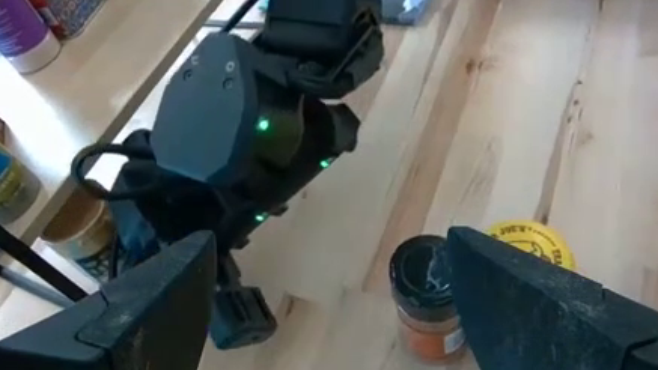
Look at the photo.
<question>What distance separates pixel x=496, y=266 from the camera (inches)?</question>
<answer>3.4</answer>
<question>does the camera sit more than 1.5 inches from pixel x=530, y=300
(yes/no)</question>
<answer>Yes.</answer>
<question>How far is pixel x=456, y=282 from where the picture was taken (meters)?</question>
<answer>0.104</answer>
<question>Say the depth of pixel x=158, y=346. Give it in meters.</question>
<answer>0.075</answer>
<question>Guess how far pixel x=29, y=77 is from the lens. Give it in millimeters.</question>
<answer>400</answer>
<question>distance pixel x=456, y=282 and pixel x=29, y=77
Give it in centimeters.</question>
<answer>42.9</answer>
